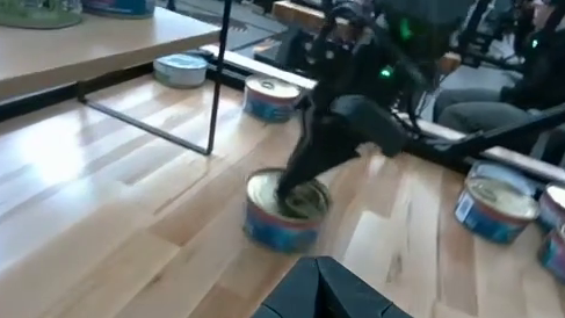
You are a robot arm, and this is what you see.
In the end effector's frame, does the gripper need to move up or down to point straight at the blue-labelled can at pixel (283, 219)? down
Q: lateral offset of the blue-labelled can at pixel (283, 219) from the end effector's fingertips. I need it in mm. left by 11 millimetres
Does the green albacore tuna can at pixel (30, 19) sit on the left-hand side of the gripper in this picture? yep
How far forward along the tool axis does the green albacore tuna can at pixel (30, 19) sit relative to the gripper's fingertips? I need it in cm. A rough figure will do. 19 centimetres
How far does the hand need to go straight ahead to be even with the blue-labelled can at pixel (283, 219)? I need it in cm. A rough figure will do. 22 centimetres
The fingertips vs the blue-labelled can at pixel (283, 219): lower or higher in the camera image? lower
